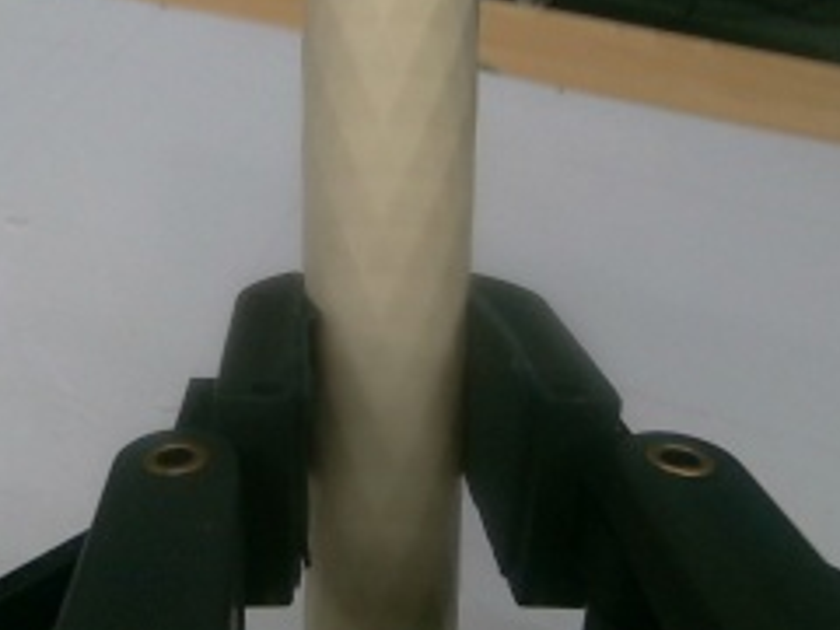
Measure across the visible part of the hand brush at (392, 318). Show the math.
True size ≈ 1.7 cm
Edge pixels: (320, 318), (460, 318)
Size in the image = 460 - 320 = 140 px
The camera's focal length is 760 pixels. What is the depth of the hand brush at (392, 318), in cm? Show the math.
Depth = focal length * true size / size in the image = 760 * 1.7 / 140 = 9.2 cm
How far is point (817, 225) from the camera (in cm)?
27.9
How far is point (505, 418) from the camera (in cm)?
8.2
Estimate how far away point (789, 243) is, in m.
0.275
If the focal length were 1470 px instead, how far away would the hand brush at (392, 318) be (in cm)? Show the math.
Depth = focal length * true size / size in the image = 1470 * 1.7 / 140 = 17.9 cm
